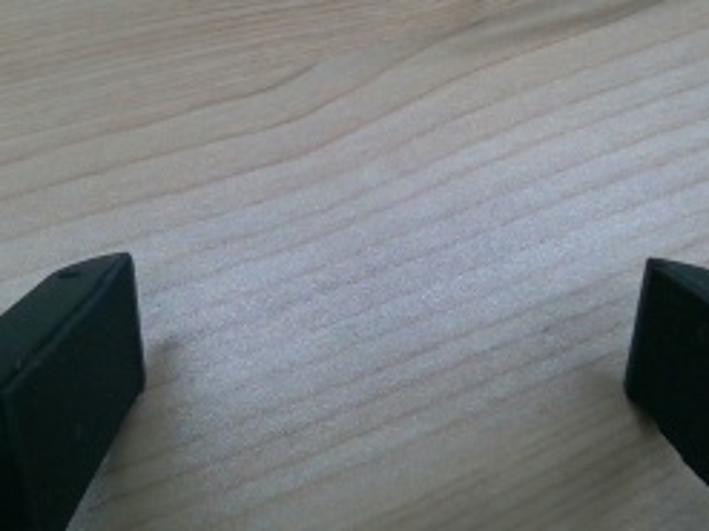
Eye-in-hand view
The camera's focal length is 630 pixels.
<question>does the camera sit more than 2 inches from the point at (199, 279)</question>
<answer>yep</answer>
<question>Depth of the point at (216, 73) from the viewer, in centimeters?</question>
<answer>Maybe 13 centimeters.</answer>
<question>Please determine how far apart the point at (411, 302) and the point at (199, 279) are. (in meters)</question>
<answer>approx 0.04 meters</answer>
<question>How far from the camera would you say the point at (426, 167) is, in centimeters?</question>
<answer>The camera is 12 centimeters from the point at (426, 167).</answer>
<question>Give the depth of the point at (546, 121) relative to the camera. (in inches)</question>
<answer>Approximately 5 inches.</answer>
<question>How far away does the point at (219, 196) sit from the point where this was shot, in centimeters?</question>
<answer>I'd estimate 12 centimeters.</answer>
